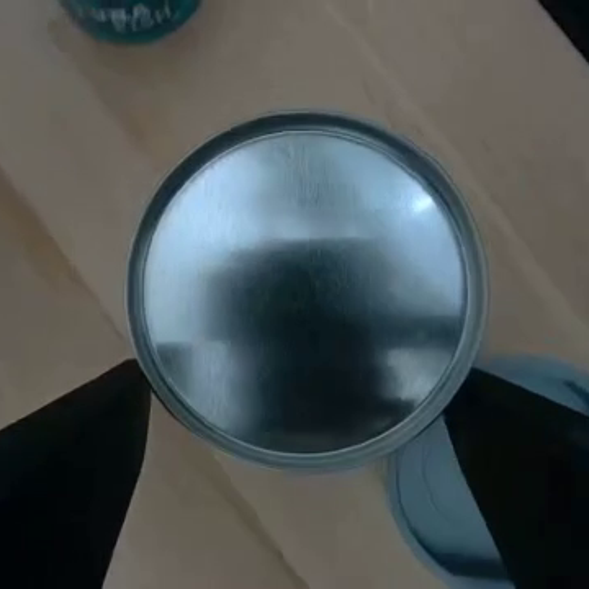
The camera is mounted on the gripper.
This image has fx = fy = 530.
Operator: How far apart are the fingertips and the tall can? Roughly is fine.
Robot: 3 cm
